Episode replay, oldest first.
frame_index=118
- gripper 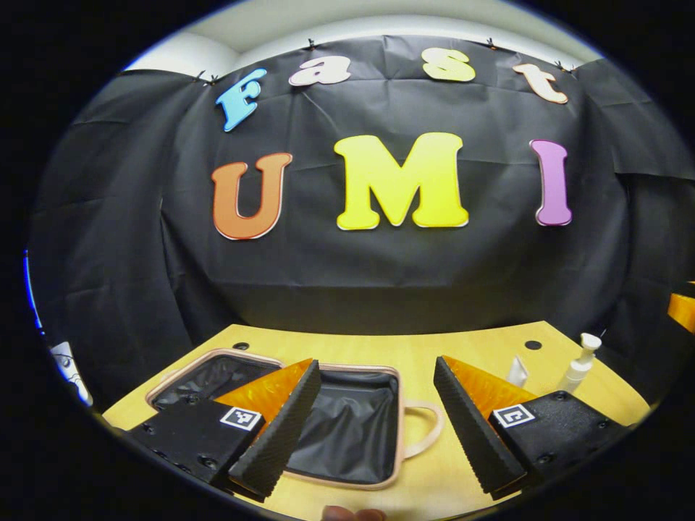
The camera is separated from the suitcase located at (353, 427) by 27 centimeters.
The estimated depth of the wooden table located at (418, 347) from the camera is 52 centimeters.
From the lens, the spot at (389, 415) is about 29 centimeters away.
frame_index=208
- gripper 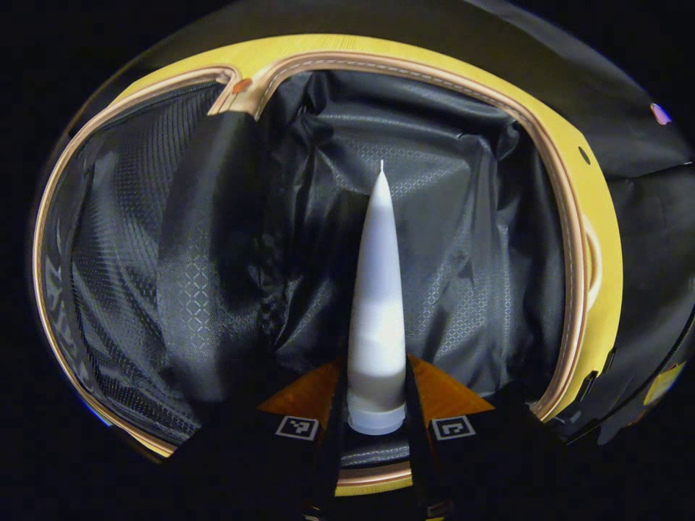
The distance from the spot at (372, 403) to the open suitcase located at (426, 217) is 14 centimeters.
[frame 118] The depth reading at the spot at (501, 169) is 46 centimeters.
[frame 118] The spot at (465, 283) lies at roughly 53 centimeters from the camera.
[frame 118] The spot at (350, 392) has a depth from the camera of 36 centimeters.
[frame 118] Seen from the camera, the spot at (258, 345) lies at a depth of 57 centimeters.
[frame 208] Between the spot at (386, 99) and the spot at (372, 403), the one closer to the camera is the spot at (372, 403).
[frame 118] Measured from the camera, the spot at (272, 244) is 62 centimeters away.
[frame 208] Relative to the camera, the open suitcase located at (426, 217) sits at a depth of 15 centimeters.
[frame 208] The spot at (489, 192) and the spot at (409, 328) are 14 centimeters apart.
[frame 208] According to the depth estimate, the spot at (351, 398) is 10 centimeters from the camera.
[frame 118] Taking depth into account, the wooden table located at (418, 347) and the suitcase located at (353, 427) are 31 centimeters apart.
